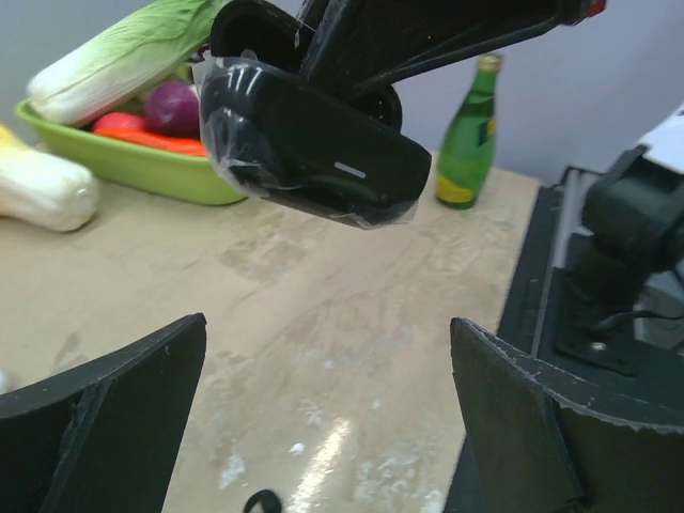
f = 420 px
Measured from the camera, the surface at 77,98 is 0.50 m away.
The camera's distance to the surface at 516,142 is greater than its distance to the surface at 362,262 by 0.19 m.
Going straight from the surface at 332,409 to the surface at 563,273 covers 0.30 m.
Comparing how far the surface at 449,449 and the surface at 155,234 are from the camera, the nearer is the surface at 449,449.
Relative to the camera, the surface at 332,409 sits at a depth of 0.33 m.
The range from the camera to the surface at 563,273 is 0.46 m.
